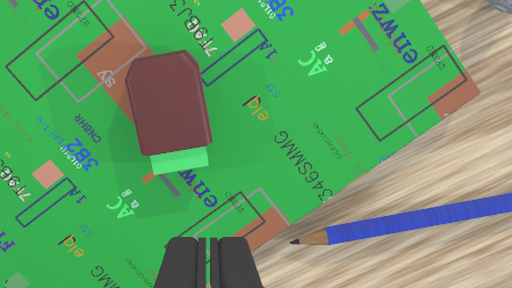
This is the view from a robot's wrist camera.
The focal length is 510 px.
Distance the end effector must still advance to come level with the pencil?
A: 9.0 cm B: 13.1 cm
A
In the wrist camera image, what side-to-side and up-down translation aligns the tool tip with the plug?
A: left 1.5 cm, then down 2.1 cm B: left 1.5 cm, then up 2.1 cm
B
Where do I need to move, side to side and up and down, to be pointing at the book located at (49, 47)?
A: right 6.4 cm, then up 4.4 cm B: left 6.4 cm, then down 4.4 cm C: left 6.4 cm, then up 4.4 cm D: right 6.4 cm, then down 4.4 cm
C
Need the left-right offset of pixel (143, 227) wrt the fingertips.
A: left 2.8 cm B: right 2.8 cm
A
